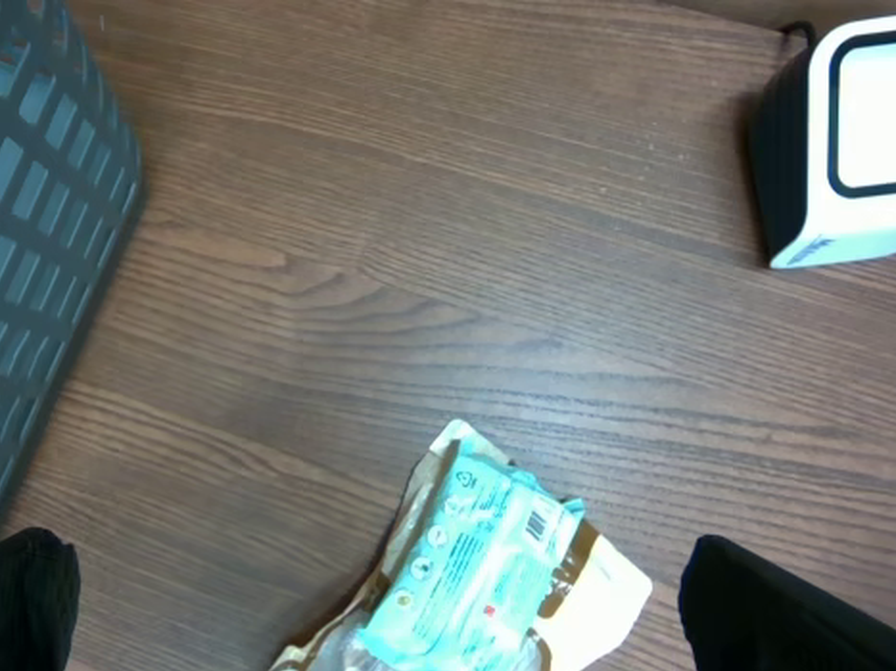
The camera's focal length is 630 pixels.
How far do the fingertips need to slide left or right to match up with the snack packet, in cm? A rough figure will do. Spell it out. right by seven centimetres
How much more must the gripper move forward for its fingers to be level with the snack packet, in cm? A rough figure will do. Spell it out. seventeen centimetres
in gripper-cam coordinates, is the snack packet an up move or a down move? down
